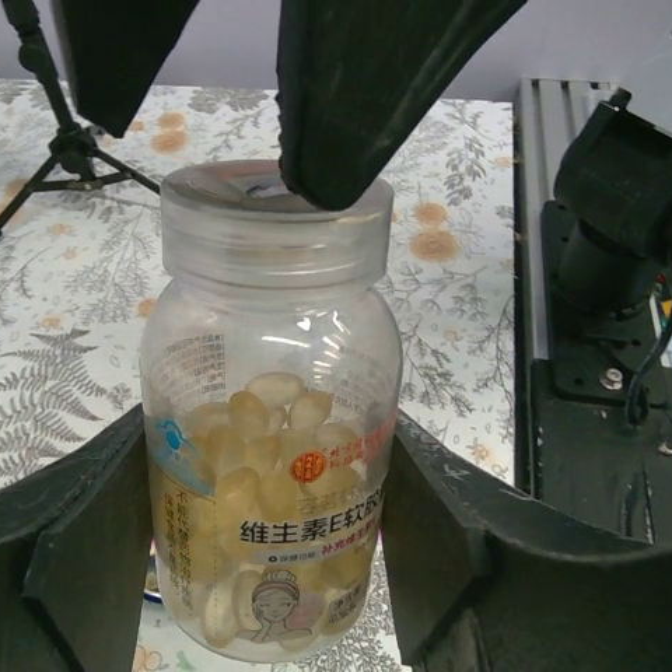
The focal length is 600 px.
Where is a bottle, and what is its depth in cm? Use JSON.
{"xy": [270, 342], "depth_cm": 9.5}
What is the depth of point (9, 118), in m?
0.690
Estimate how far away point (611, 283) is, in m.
0.408
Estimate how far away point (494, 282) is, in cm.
47.6
